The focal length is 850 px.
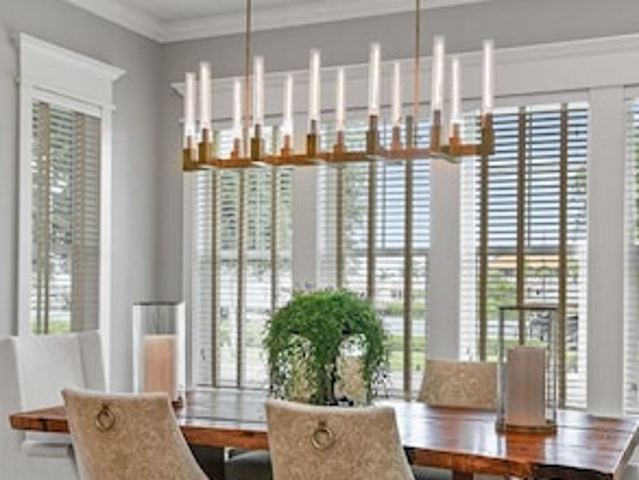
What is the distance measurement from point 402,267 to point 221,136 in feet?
5.12

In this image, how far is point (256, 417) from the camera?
10.5 feet

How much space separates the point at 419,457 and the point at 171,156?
11.9 ft

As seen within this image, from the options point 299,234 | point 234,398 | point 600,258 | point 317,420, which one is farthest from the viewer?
point 299,234

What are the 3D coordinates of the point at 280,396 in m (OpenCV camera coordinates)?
(-0.15, 0.62, 3.34)

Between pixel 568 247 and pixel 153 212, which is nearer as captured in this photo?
pixel 568 247

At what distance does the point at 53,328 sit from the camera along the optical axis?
4807 mm

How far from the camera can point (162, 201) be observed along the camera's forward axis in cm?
573

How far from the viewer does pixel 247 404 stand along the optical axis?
11.6 feet

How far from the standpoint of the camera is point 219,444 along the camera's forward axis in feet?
9.56

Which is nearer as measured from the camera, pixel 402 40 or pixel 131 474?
pixel 131 474

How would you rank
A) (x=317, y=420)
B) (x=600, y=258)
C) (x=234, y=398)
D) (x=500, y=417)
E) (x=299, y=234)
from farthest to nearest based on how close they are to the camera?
(x=299, y=234), (x=600, y=258), (x=234, y=398), (x=500, y=417), (x=317, y=420)

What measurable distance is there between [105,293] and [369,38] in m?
2.22

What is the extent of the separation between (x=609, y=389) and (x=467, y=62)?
1.96 metres

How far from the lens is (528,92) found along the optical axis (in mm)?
4662

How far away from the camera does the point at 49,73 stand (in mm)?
4757

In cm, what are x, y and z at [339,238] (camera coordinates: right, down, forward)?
(12, 0, 520)

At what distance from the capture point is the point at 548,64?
4621 mm

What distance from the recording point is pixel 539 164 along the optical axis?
4.66 m

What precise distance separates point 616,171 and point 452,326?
1.23m

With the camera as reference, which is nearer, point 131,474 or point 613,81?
point 131,474

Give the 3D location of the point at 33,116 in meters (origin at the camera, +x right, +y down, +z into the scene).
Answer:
(-1.55, -0.66, 4.69)

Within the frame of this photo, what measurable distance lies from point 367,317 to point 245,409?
0.65m
